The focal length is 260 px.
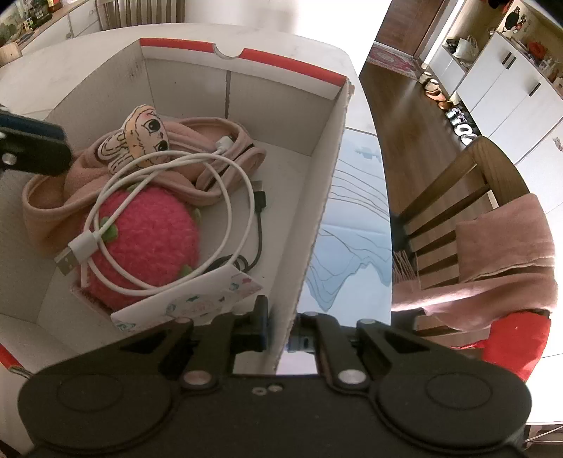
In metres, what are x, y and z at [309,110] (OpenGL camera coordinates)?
(0.027, 0.116, -0.213)

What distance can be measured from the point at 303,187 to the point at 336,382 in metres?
0.21

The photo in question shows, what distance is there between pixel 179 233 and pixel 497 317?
1.604 feet

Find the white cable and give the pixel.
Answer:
(169, 197)

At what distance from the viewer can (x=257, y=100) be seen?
219mm

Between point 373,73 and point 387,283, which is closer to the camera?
point 387,283

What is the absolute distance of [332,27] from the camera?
875mm

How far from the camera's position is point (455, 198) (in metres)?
1.34

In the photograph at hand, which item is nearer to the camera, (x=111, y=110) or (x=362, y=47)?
(x=111, y=110)

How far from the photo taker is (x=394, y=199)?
4.118 ft

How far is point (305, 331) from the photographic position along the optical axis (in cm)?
9.5

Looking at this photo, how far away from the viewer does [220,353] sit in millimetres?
66

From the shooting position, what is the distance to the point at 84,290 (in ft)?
0.44

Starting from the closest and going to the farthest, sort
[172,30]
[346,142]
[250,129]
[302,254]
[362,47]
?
[302,254] → [250,129] → [346,142] → [172,30] → [362,47]

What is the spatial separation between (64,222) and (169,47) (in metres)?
0.18

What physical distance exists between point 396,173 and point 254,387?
4.919 feet

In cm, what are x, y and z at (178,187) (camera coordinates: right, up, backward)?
(-6.8, 3.6, -16.7)

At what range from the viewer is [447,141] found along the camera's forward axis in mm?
1611

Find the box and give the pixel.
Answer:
[317, 197]
